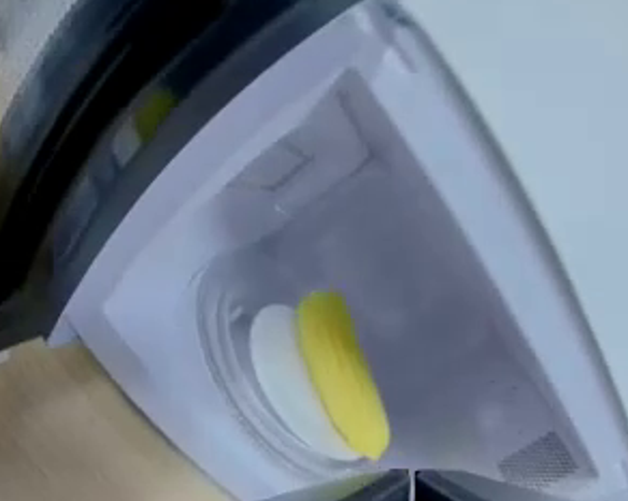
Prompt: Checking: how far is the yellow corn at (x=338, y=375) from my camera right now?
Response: 237 mm.

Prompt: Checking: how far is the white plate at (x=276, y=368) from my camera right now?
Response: 232 mm.

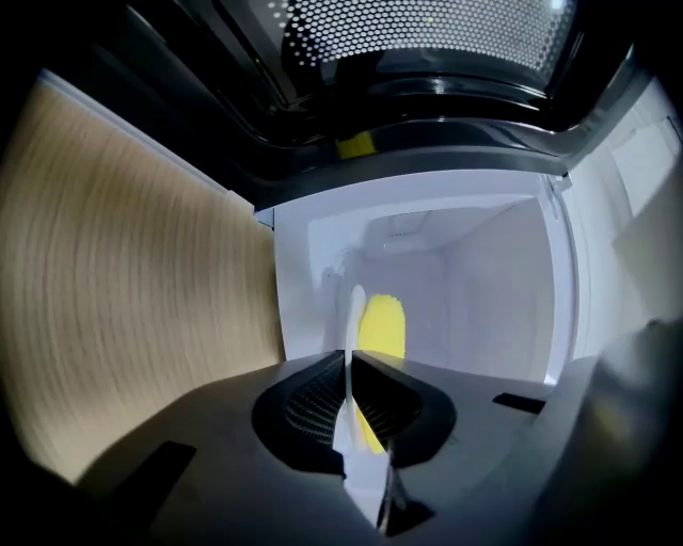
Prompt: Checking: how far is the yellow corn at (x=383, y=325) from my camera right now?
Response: 138 mm.

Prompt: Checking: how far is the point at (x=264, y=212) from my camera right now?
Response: 100 mm.

